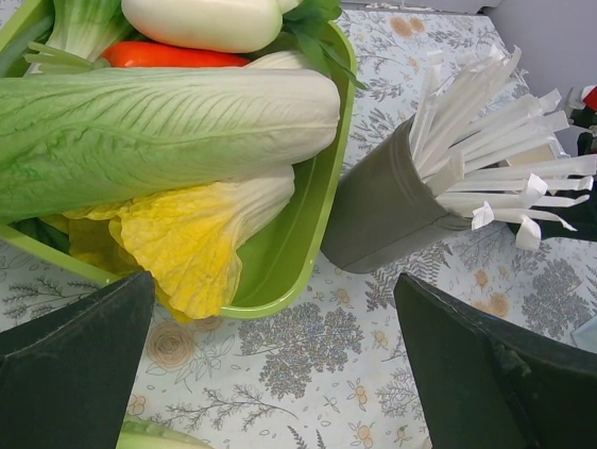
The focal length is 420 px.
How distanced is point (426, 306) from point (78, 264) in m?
0.223

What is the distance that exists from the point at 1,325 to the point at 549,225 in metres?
0.568

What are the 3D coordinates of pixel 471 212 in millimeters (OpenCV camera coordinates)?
(123, -9, 303)

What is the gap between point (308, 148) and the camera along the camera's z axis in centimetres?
32.3

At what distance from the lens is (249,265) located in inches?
15.44

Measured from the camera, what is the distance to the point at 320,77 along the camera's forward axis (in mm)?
319

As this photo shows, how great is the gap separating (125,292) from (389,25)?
2.108ft

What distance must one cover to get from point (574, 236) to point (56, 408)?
56.2 centimetres

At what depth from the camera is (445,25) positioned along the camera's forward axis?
0.718 metres

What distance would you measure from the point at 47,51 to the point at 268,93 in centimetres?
15.1

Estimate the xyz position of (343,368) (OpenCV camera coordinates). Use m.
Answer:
(0.043, 0.139, 0.402)

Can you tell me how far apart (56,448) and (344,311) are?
14.13 inches

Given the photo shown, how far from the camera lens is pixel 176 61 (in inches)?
12.45

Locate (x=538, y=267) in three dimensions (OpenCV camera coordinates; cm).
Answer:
(33.4, 6.0, 59.1)

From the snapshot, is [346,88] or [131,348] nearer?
[131,348]

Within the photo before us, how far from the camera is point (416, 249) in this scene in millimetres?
381

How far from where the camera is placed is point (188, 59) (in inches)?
12.76

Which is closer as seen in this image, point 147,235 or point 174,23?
point 147,235

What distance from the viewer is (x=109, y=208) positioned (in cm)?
26.5

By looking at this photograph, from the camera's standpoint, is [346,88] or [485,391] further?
[346,88]

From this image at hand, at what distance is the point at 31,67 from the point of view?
0.920 ft

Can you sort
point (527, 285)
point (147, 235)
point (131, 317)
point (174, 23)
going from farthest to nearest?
point (527, 285), point (174, 23), point (147, 235), point (131, 317)

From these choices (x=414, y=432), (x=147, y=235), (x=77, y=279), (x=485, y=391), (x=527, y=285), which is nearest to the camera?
(x=485, y=391)
